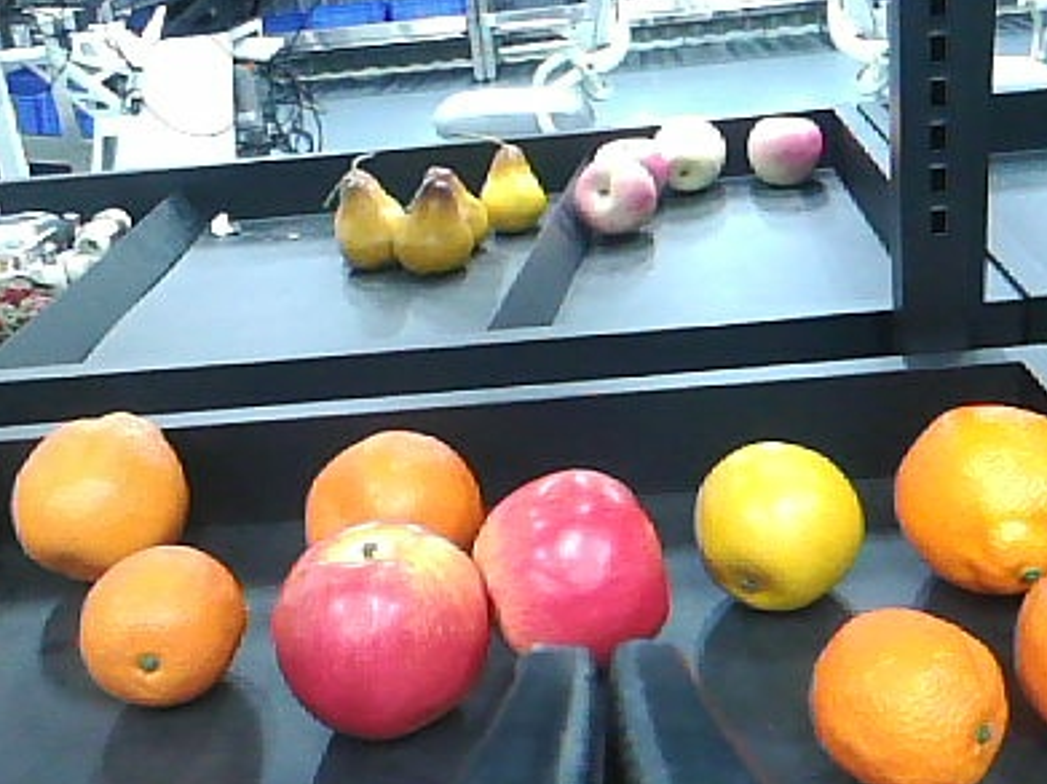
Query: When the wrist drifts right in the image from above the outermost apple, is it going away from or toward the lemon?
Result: toward
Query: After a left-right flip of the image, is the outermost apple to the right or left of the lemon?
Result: right
